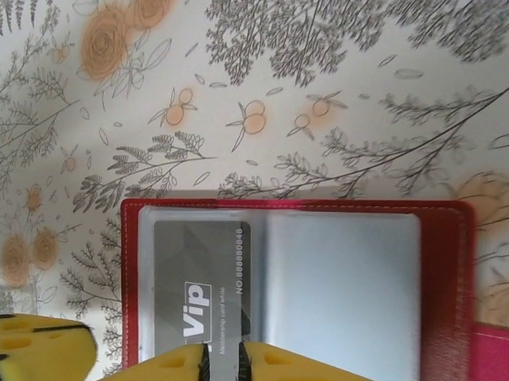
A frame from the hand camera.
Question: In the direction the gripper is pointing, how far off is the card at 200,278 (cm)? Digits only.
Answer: 6.6

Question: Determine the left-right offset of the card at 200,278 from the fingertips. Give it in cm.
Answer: left by 1.0

